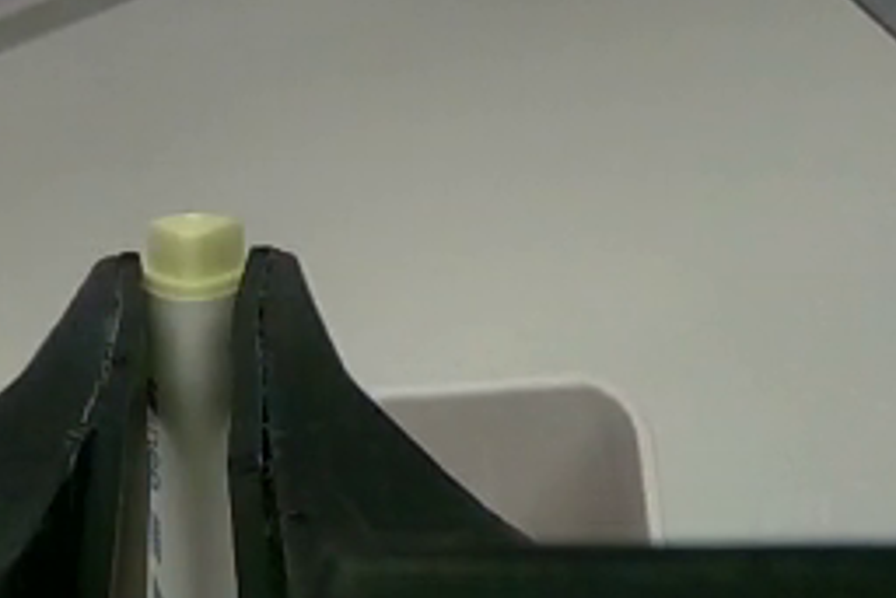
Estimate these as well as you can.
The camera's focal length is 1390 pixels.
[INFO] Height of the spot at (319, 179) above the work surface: 0.000 metres
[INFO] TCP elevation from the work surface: 0.185 metres
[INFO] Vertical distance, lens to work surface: 0.298 metres
